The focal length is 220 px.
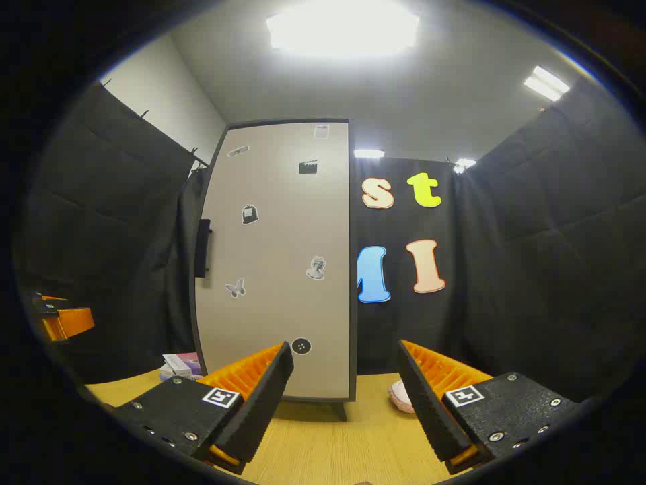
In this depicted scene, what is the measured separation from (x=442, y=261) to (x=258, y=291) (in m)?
0.900

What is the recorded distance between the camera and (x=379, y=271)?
1.086 metres

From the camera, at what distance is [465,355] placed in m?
0.637

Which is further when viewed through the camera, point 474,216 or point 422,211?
point 422,211

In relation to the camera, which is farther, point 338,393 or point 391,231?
point 391,231

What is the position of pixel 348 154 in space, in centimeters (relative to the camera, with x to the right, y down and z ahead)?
(5.9, -25.0, 49.0)

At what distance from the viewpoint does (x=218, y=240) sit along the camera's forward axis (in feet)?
1.526

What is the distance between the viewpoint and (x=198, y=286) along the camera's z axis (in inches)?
17.44

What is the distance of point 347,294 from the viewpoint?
1.397 ft

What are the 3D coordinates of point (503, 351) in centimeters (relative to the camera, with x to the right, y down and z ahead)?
(64.9, 45.8, 46.5)

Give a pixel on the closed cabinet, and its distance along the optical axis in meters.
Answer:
(276, 270), 0.445 meters

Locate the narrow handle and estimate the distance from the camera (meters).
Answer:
[202,248], 0.437 meters

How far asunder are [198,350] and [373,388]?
624mm

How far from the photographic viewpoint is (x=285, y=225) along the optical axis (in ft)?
1.520

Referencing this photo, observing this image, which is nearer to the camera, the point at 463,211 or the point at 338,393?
the point at 338,393

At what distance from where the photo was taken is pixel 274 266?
44.7 cm

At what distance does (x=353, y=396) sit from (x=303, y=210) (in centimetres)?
51.6

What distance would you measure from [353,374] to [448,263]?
78.7 cm

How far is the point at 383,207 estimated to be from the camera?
120.8 cm
